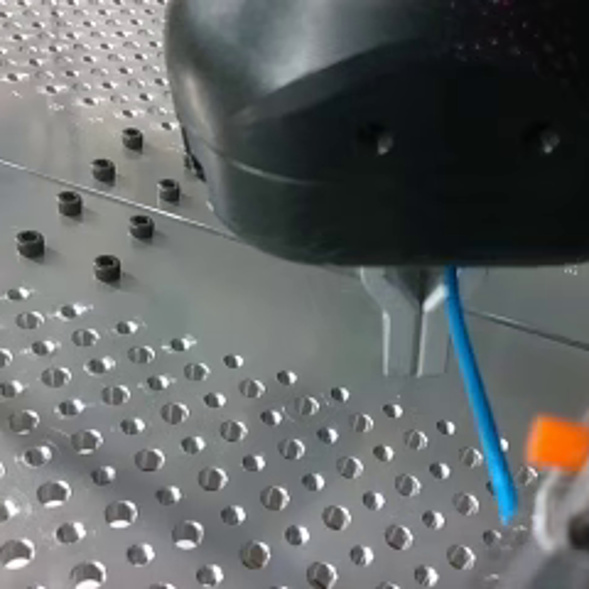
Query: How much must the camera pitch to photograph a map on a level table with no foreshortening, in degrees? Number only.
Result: 49
